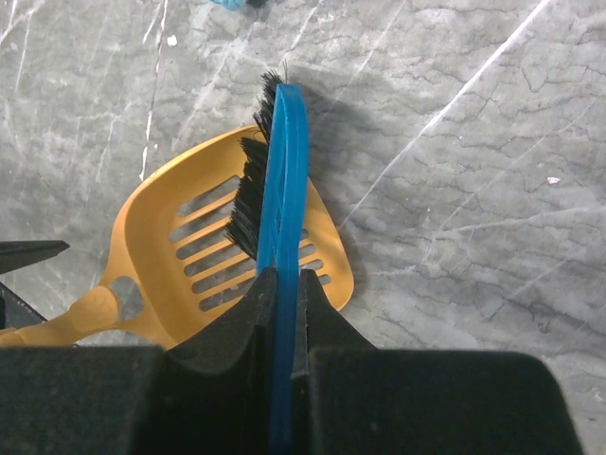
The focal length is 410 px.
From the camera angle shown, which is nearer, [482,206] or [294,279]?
[294,279]

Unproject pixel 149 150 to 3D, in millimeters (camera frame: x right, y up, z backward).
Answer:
(-95, 48, -254)

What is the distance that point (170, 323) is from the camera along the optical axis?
0.218 meters

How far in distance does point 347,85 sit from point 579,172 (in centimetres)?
10.0

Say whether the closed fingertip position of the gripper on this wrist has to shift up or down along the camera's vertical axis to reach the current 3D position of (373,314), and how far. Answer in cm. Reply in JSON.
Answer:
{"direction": "down", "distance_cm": 2.5}

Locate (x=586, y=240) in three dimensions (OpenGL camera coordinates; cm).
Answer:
(10.7, -0.5, -15.3)

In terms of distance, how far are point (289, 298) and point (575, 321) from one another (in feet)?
0.405

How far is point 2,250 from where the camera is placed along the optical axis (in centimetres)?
21.4

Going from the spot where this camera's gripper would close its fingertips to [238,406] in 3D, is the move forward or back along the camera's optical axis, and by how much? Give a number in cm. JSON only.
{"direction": "back", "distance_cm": 9.8}

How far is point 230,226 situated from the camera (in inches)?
8.94

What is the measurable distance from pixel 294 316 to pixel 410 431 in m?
0.069

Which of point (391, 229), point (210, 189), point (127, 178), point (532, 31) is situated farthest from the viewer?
point (127, 178)

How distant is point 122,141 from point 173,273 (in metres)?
0.096

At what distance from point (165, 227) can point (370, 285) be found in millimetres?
121

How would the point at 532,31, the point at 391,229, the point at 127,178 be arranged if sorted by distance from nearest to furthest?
the point at 532,31 < the point at 391,229 < the point at 127,178

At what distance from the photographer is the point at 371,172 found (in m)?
0.188

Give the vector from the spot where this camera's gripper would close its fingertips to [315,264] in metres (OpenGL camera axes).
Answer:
(0.011, -0.001, -0.056)

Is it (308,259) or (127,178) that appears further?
(127,178)

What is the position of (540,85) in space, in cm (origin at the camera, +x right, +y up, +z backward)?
(8.8, 5.2, -15.0)

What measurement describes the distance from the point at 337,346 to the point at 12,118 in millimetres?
351

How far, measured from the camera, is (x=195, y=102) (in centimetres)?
22.8

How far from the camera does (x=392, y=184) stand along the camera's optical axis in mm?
184

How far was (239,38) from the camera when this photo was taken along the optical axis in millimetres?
207

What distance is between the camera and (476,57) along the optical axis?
15.7 centimetres

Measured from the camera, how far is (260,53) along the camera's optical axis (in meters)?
0.203

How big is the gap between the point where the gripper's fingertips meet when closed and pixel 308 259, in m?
0.054

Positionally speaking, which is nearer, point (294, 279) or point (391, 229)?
point (294, 279)
